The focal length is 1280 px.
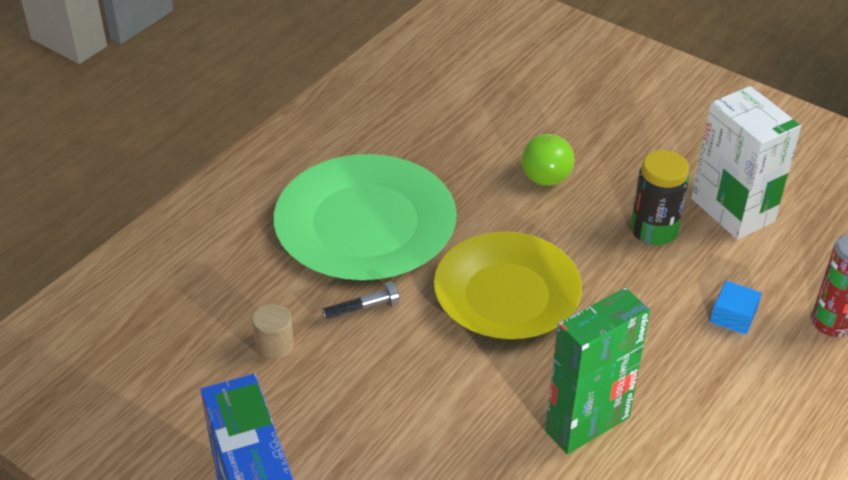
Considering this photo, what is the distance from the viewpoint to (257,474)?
1.181m

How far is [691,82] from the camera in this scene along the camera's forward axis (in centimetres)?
192.0

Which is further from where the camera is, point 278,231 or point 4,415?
point 278,231

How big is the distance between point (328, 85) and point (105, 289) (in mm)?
493

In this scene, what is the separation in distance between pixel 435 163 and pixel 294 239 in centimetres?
24.8

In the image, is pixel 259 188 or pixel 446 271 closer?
pixel 446 271

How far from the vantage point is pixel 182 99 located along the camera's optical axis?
2996mm

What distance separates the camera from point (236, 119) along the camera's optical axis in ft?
9.661

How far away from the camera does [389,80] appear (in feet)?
6.299

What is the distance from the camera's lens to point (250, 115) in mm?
2955

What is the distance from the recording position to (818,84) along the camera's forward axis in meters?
3.050

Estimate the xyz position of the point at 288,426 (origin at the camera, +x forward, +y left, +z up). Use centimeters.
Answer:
(145.9, 15.5, -21.3)

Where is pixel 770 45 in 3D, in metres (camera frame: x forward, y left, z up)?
(3.161, -0.859, 0.482)

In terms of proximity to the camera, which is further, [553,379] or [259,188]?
[259,188]

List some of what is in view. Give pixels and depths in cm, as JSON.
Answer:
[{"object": "jar", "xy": [659, 197], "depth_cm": 160.6}, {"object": "block", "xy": [735, 307], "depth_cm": 155.0}]

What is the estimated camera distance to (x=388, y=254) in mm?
1650

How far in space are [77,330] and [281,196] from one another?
325 mm

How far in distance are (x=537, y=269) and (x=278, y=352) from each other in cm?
35.0
